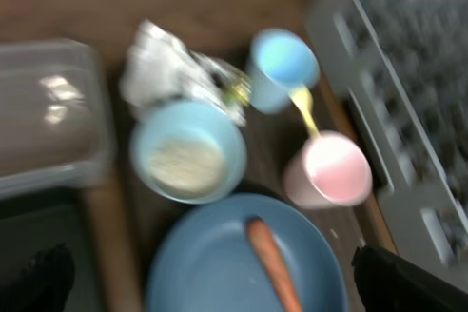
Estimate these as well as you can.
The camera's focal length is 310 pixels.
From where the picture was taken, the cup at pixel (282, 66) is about 408 millimetres away.
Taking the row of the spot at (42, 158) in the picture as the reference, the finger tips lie below it.
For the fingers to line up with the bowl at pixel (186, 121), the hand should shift 32 millimetres to the left.
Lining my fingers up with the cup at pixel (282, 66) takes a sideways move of 91 millimetres to the right.
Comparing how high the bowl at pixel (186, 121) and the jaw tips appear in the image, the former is higher.
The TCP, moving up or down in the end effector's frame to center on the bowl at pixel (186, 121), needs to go 62 millimetres down.
